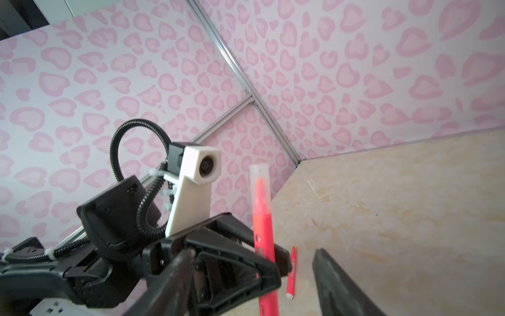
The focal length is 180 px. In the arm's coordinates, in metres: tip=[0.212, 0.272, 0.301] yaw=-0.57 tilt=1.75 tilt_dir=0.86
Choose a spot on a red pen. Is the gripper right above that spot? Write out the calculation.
Red pen: at (290, 291)
Spot straight below the gripper: below the picture
Gap right in the picture: about -0.102 m
Gap up in the picture: about 0.231 m
Picture right, in the arm's axes = (cos(yaw), sin(yaw)) = (cos(-0.57), sin(-0.57)) = (0.842, -0.540)
Picture up, in the arm's axes = (-sin(yaw), cos(yaw)) = (0.540, 0.842)
Move = gap right * picture right + gap up * picture up = -0.102 * (0.842, -0.540) + 0.231 * (0.540, 0.842) = (0.039, 0.250) m
Goal = tip + move = (0.212, 0.272) + (0.039, 0.250) = (0.251, 0.522) m
Distance to move = sqrt(0.039^2 + 0.250^2) = 0.253 m
Lined up (within 0.02 m)? 0.253 >= 0.02, so no
